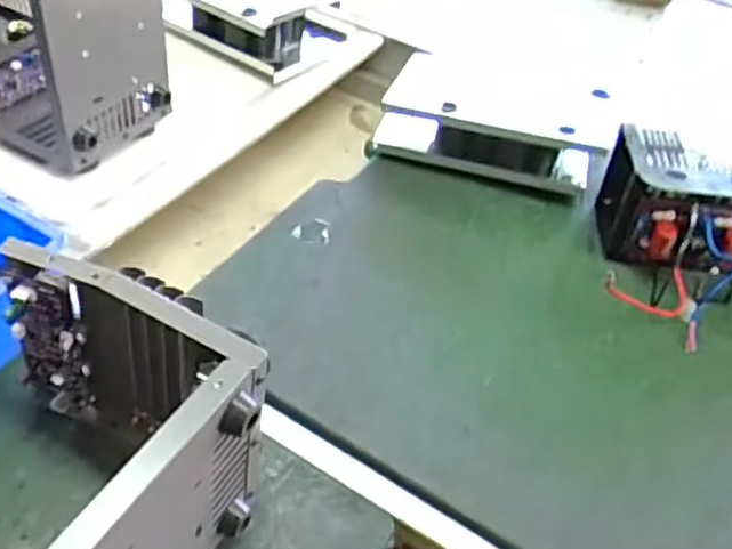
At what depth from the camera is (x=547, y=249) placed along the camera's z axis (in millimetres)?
722

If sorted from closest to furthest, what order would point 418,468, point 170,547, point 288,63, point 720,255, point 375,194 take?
point 170,547 → point 418,468 → point 720,255 → point 375,194 → point 288,63

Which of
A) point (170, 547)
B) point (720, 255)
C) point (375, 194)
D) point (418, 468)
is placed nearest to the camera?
point (170, 547)

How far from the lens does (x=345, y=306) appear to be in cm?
62.8

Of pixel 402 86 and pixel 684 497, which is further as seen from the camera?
pixel 402 86

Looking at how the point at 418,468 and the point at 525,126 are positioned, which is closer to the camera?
the point at 418,468

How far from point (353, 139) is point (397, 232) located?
31.4 centimetres

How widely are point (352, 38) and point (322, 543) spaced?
73.4cm

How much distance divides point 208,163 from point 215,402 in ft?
1.517

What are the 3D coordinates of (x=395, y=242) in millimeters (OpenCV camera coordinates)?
(27, -30, 691)

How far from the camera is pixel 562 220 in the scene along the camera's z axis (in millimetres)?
768

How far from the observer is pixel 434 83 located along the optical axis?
0.822 m

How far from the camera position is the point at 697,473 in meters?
0.567

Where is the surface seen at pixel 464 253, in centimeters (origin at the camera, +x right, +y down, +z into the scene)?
(9.0, -1.9, 68.8)

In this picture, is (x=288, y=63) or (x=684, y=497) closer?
(x=684, y=497)

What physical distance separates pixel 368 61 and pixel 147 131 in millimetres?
365

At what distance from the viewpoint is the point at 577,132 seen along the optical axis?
73.8cm

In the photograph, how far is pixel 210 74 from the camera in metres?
0.888

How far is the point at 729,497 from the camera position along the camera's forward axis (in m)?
0.555

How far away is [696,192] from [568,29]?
1.991 ft

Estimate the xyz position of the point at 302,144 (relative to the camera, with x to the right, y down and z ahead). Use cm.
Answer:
(-8.4, -17.1, 96.2)

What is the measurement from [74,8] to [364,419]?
0.434 meters

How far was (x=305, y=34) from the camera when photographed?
0.989 m
